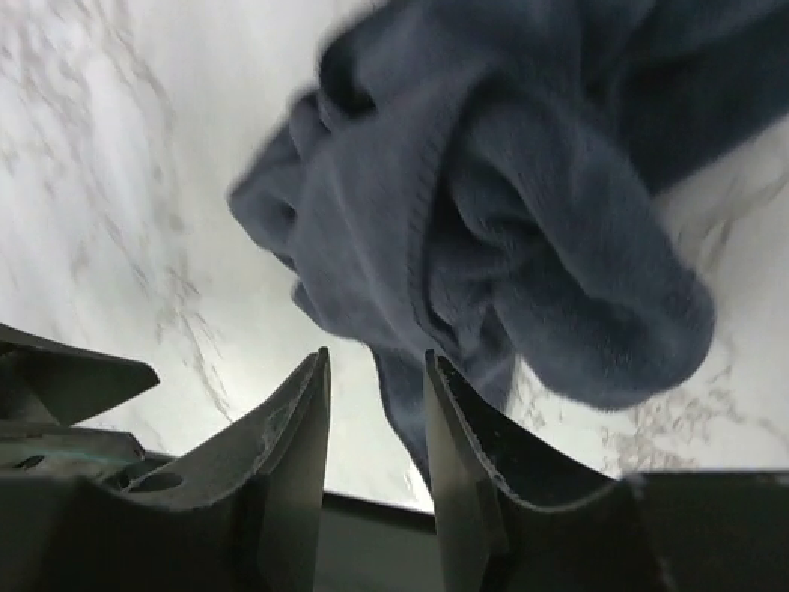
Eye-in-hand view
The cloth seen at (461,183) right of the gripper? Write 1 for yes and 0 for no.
1
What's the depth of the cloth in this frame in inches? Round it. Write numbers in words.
six inches
